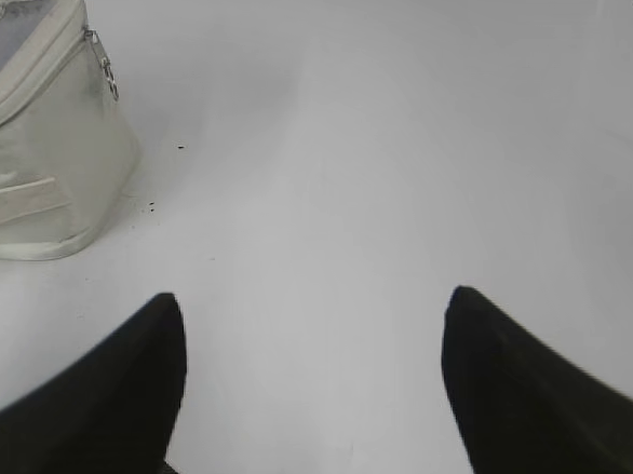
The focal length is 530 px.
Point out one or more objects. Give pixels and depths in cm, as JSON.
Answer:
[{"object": "bag", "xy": [38, 167], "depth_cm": 32.1}]

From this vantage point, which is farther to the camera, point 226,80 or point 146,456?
point 226,80

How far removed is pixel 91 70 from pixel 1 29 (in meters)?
0.053

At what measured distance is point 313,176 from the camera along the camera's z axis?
1.405 feet

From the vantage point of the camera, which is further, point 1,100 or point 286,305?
point 286,305

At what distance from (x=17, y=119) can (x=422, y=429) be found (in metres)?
0.286

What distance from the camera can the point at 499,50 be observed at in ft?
1.686

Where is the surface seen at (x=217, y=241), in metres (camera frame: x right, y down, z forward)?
(-0.073, 0.003, 0.394)

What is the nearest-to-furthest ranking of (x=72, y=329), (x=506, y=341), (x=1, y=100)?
(x=506, y=341) → (x=1, y=100) → (x=72, y=329)

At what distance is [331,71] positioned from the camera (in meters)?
0.504

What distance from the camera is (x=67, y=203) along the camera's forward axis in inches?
13.84

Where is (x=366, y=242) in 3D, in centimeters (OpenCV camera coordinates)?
(3.7, 0.4, 38.9)

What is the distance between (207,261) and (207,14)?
0.313 metres

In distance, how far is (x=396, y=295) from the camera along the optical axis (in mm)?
364

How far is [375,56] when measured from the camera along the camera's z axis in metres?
0.515

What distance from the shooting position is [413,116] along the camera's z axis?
46.5 cm

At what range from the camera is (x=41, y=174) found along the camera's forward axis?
325 mm

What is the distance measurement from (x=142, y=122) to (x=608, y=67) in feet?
1.419
